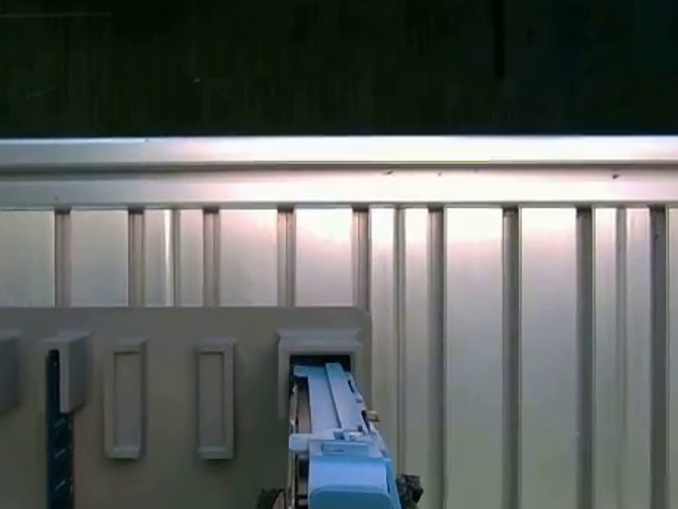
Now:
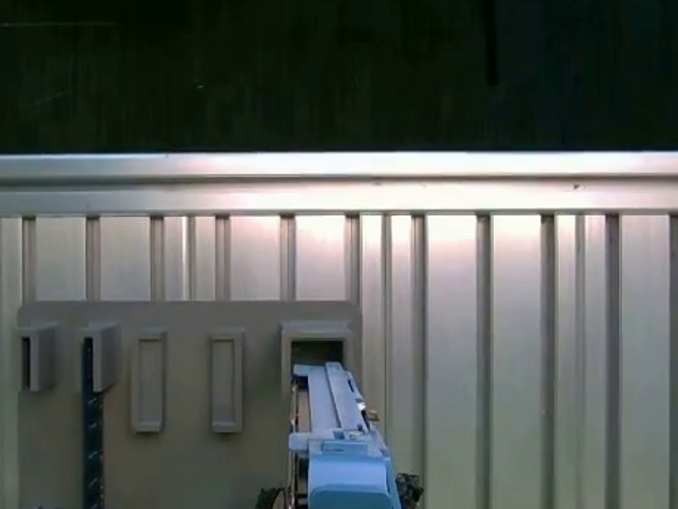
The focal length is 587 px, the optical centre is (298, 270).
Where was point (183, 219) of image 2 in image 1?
[166, 212]
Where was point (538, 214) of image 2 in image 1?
[573, 207]
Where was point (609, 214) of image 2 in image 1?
[654, 207]
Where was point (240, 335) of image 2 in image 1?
[231, 347]
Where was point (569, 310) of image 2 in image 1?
[609, 317]
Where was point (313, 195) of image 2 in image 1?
[315, 185]
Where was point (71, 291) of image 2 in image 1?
[38, 296]
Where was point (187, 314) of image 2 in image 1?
[170, 322]
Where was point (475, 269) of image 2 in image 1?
[500, 269]
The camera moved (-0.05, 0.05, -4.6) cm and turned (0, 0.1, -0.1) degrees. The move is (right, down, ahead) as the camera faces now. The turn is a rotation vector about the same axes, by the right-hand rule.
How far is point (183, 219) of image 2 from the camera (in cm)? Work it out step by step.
Match in image 1: (166, 212)
Lens distortion: small
With the camera's turn undone = (166, 212) rotated by (0, -0.1, 0.1) degrees = (165, 212)
Disparity in x = 165 - 183 = -18 px
Pixels from centre = 165 - 298 = -133 px
Depth = (focal length * move right - pixels from centre * move ahead) / disparity = (587 * (-0.05) - (-133) * (-4.6)) / (-18) = (-29.35 - 611.8) / (-18) = -641.15 / (-18) = 35.6 cm
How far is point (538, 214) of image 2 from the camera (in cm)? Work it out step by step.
Match in image 1: (573, 207)
Lens distortion: small
With the camera's turn undone = (573, 207) rotated by (0, -0.1, 0.1) degrees = (572, 208)
Disparity in x = 572 - 538 = 34 px
Pixels from centre = 572 - 298 = 274 px
Depth = (focal length * move right - pixels from centre * move ahead) / disparity = (587 * (-0.05) - 274 * (-4.6)) / 34 = (-29.35 - (-1260.4)) / 34 = 1231.05 / 34 = 36.2 cm
